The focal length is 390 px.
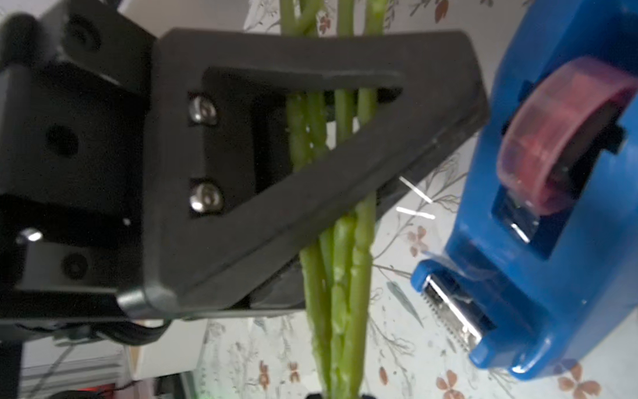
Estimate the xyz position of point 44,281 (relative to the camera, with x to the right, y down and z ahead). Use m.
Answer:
(-0.056, 0.016, 0.084)

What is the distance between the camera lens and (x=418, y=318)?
7.36 inches

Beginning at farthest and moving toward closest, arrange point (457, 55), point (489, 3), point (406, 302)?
point (406, 302) → point (489, 3) → point (457, 55)

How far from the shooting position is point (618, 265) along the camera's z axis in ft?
0.295

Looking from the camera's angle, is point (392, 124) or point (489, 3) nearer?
point (392, 124)

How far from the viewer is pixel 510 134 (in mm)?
97

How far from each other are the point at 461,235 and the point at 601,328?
49 millimetres

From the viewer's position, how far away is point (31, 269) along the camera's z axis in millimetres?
83

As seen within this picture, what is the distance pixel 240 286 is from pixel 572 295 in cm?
8.8

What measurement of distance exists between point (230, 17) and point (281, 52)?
6.0 centimetres

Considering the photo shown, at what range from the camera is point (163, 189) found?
3.56 inches

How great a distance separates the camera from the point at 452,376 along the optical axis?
169 millimetres

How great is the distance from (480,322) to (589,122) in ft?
0.199

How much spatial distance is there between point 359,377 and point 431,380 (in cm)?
11.1

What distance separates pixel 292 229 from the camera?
8.3 centimetres

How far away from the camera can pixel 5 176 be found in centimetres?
7.7

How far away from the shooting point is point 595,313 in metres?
0.101

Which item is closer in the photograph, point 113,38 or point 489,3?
point 113,38

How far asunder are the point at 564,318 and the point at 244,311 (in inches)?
3.56

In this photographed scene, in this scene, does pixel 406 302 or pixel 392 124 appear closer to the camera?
pixel 392 124

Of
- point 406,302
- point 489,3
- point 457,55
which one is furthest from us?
point 406,302

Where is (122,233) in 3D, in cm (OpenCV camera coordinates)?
(-4.6, 0.7, 9.6)

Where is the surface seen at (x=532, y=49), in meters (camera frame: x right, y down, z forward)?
(0.057, -0.037, 0.101)
